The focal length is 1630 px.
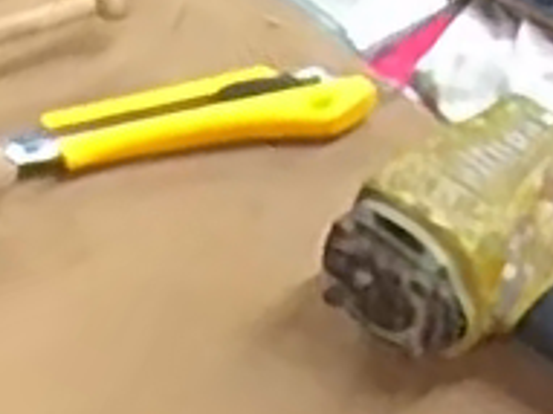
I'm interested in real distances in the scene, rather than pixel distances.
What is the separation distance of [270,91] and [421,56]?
3.23 inches

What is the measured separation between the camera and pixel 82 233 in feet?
2.168

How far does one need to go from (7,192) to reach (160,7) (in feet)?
0.410

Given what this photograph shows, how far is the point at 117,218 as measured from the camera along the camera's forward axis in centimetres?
66.3

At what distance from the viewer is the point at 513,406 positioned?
1.947 feet

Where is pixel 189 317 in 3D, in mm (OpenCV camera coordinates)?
(-33, 42, 631)

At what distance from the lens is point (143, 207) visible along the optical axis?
66.5cm

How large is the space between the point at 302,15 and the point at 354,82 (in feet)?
0.233

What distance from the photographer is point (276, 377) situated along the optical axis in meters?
0.609

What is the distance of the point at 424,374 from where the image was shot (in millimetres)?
603

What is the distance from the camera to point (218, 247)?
0.649 meters

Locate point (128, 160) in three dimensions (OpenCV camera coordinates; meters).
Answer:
(-0.060, -0.019, 0.677)

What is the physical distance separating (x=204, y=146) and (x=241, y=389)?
0.382ft

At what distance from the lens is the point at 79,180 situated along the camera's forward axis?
0.674 m

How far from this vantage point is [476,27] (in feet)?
2.365

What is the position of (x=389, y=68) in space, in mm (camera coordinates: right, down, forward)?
(50, -61, 718)
